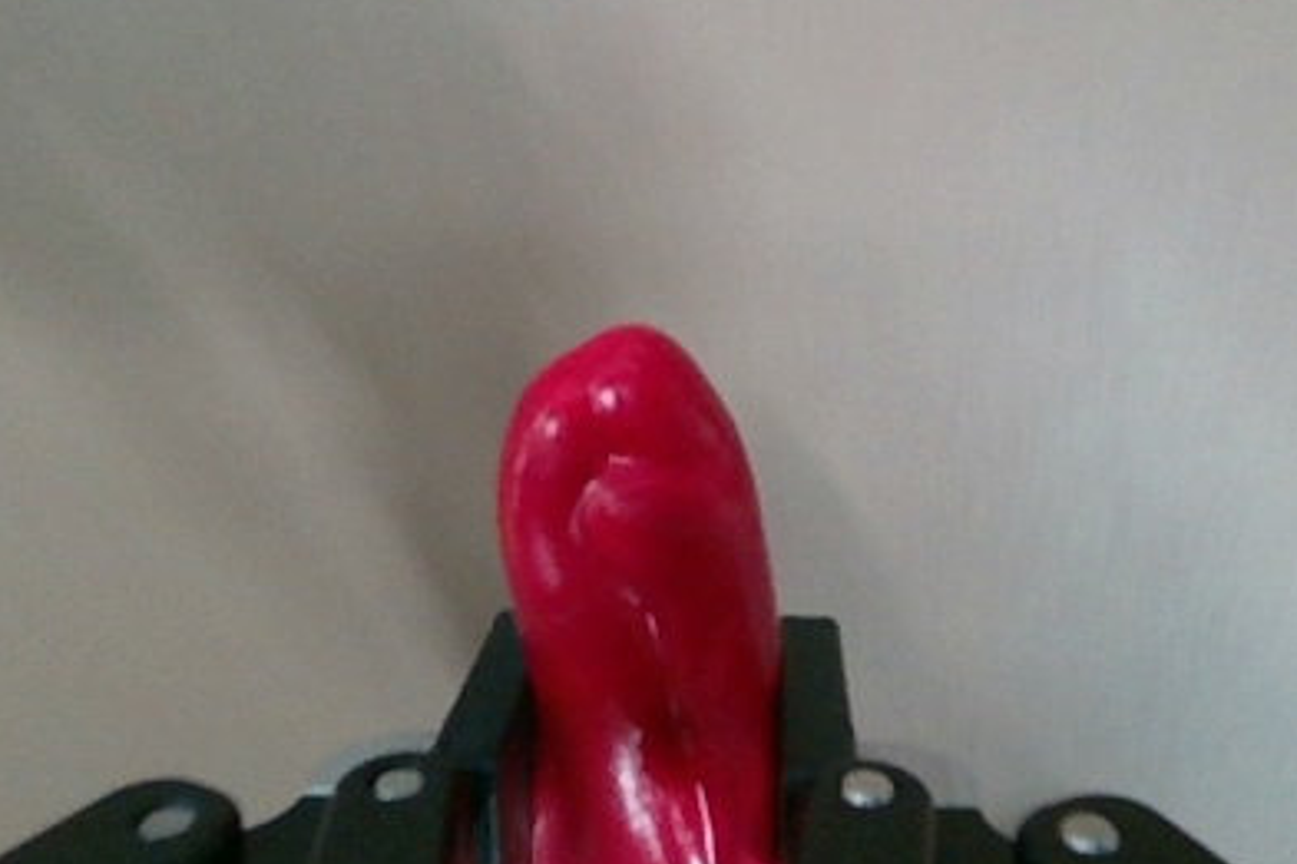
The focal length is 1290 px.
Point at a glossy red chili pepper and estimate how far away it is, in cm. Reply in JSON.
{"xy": [636, 676], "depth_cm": 13.3}
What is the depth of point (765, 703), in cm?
13.9
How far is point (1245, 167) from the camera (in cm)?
21.3
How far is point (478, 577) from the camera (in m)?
0.224
